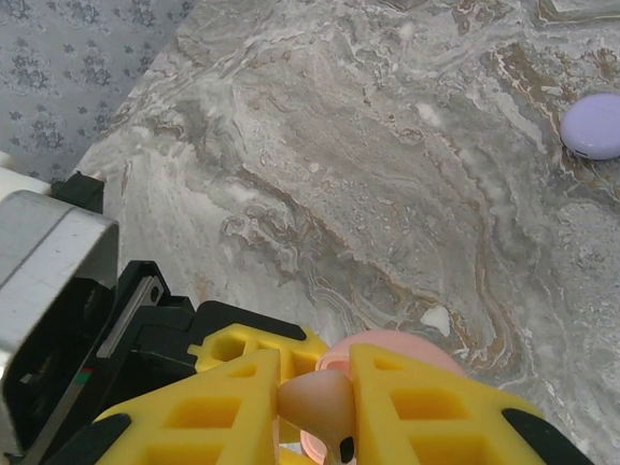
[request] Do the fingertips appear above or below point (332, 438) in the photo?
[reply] Above
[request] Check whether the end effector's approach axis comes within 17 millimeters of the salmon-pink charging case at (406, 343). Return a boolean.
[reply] False
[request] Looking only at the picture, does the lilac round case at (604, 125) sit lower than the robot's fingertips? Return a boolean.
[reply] False
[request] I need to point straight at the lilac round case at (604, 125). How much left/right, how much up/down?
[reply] Right 201 millimeters / up 1 millimeter
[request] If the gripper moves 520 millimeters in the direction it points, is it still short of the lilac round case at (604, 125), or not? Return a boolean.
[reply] False
